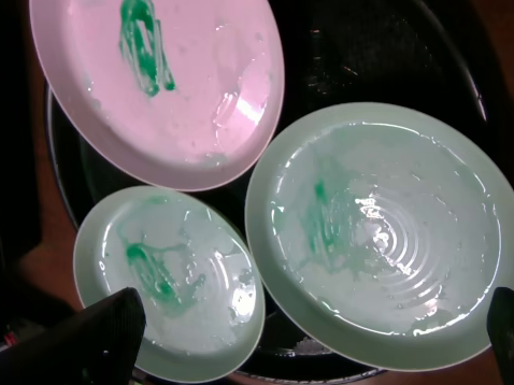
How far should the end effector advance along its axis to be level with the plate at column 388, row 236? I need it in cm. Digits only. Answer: 13
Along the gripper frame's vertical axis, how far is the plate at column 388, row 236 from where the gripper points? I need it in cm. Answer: down: 6
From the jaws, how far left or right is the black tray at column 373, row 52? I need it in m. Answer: right: 0.04
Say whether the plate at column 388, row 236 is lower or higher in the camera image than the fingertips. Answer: Higher.
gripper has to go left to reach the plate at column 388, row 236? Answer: No.
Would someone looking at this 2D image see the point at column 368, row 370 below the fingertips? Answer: Yes.
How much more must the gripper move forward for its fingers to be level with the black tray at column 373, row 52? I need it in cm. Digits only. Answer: 16
